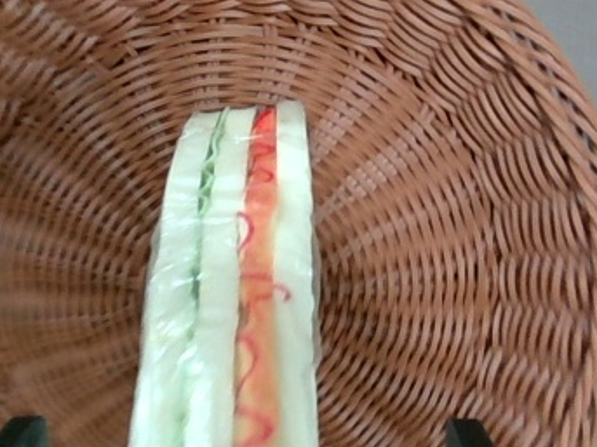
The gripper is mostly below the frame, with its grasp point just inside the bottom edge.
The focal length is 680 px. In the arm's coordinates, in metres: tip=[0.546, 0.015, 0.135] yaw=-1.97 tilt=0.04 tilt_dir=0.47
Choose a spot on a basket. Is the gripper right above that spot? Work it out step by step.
Basket: at (2, 150)
Going straight down, the gripper lands at: (257, 406)
Error right in the picture ≈ -0.113 m
Error up in the picture ≈ 0.063 m
Picture right, in the arm's axes = (cos(yaw), sin(yaw)) = (cos(-1.97), sin(-1.97)) = (-0.389, -0.921)
Picture up, in the arm's axes = (-sin(yaw), cos(yaw)) = (0.921, -0.389)
Move = error right × picture right + error up × picture up = -0.113 × (-0.389, -0.921) + 0.063 × (0.921, -0.389) = (0.102, 0.080) m
Target = tip + move = (0.546, 0.015) + (0.102, 0.080) = (0.648, 0.095) m
Length of the move = √(0.102² + 0.080²) = 0.130 m
Lined up (within 0.02 m)? 0.130 ≥ 0.02, so no
